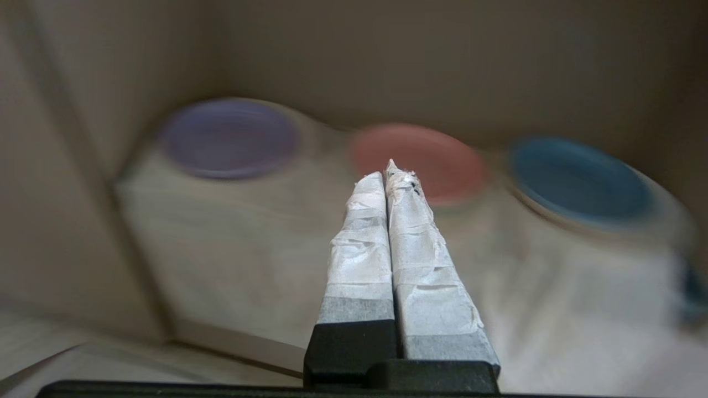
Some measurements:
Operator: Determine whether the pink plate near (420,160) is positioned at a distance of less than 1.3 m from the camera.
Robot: yes
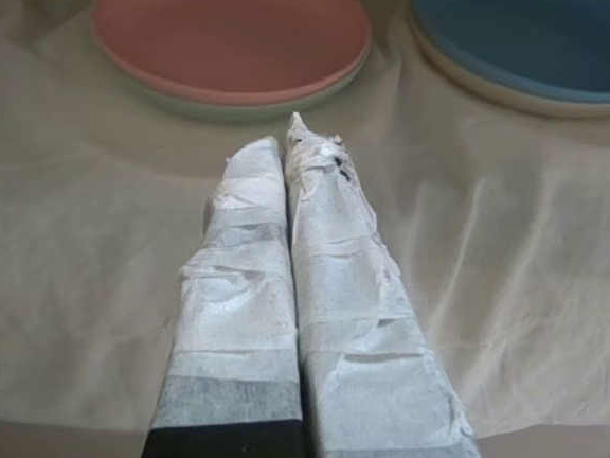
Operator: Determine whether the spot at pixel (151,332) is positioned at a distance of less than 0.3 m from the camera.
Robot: no
